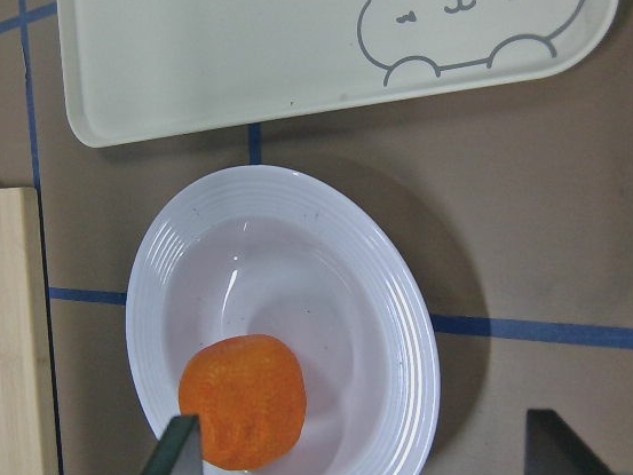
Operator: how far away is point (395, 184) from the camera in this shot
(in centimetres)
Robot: Estimated at 29.6 cm.
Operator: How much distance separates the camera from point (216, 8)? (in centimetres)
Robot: I'd say 34.5 cm.
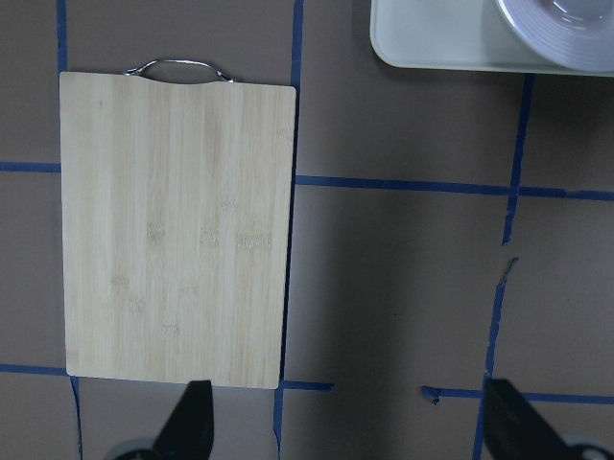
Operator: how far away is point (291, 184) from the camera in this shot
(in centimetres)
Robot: Estimated at 47.2 cm.
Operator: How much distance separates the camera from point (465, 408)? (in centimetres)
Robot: I'd say 52.0 cm.
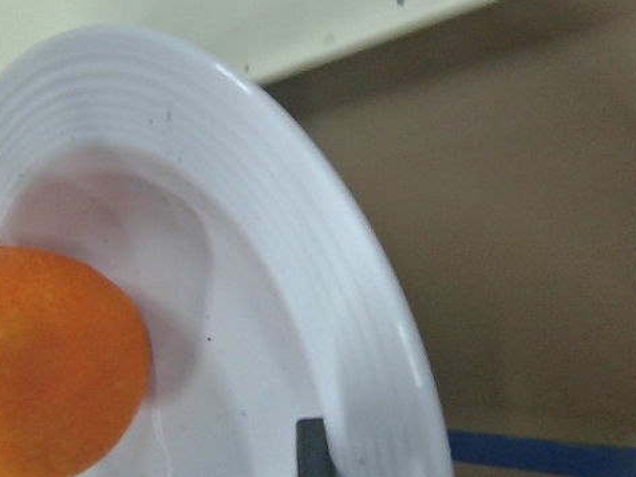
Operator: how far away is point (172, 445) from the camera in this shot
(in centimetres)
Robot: Estimated at 19.7 cm.
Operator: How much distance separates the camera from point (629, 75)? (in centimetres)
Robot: I'd say 15.3 cm.
